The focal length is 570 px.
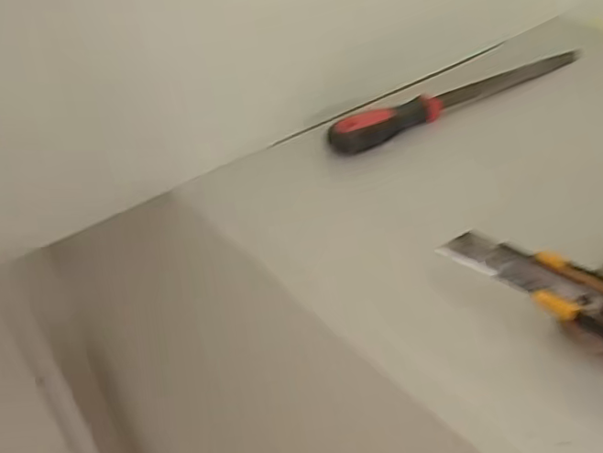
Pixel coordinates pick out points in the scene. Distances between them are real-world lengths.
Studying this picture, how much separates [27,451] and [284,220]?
1222 mm

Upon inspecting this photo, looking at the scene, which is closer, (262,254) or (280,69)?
(262,254)

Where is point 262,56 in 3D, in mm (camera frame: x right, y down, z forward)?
(-41, -180, 600)

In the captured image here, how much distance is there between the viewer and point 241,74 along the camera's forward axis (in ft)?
1.959

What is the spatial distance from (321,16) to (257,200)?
11.59 inches

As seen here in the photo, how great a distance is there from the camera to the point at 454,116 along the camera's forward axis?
0.471m

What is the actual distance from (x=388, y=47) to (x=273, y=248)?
0.332 m

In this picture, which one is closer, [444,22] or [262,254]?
[262,254]

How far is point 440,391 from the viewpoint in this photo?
274mm

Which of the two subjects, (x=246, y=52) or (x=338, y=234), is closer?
(x=338, y=234)

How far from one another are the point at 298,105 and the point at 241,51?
3.21 inches

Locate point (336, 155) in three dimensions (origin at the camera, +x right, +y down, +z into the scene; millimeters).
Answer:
(27, -54, 427)

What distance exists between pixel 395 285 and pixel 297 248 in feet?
0.210

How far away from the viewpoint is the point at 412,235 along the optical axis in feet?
1.180

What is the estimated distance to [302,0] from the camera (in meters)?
0.593

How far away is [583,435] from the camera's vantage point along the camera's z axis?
26.0 centimetres

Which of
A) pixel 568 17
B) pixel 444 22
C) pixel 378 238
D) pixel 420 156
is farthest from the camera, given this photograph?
pixel 568 17

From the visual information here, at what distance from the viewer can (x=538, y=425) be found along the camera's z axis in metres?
0.264

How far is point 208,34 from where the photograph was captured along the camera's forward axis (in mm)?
586

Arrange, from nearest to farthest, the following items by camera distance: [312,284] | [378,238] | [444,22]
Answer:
[312,284] < [378,238] < [444,22]

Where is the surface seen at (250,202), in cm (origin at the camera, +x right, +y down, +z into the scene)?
(-3.5, -1.7, 38.5)

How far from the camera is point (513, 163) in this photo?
43.0 centimetres

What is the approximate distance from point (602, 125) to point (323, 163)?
22.8 centimetres
